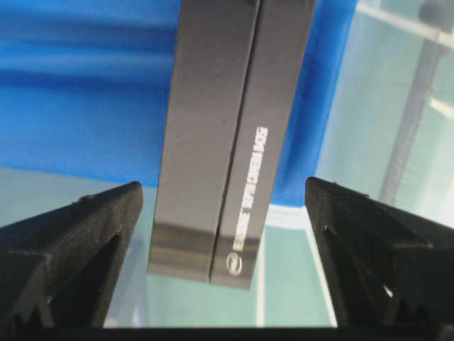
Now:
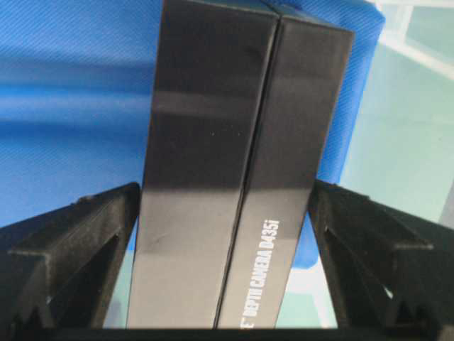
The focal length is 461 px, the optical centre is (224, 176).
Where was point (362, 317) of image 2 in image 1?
on the gripper
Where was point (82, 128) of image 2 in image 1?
[111, 82]
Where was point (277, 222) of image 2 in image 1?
[267, 130]
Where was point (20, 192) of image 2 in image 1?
[57, 137]
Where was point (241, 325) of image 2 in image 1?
[240, 215]
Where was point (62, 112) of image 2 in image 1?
[95, 68]
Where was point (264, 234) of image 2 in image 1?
[257, 138]
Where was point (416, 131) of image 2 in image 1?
[389, 86]
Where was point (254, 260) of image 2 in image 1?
[249, 159]
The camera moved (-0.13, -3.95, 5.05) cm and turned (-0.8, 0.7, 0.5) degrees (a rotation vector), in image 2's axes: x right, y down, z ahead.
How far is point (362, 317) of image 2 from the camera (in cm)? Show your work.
Same point in image 1: it moves with the camera, so can't triangulate
Depth by eye ~ 11.6 cm
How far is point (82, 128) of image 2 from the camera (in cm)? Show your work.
Same point in image 1: (111, 82)
Lens distortion: small
Corrected for the turn = (111, 82) rotated by (0.8, -0.7, -0.5) degrees = (104, 76)
Parallax in y = 76 - 128 = -52 px
Pixels from centre = 76 - 176 = -100 px
Depth = (focal length * move down - pixels from centre * move ahead) / parallax = (461 * (-3.95) - (-100) * 5.05) / (-52) = (-1820.95 - (-505)) / (-52) = -1315.95 / (-52) = 25.3 cm
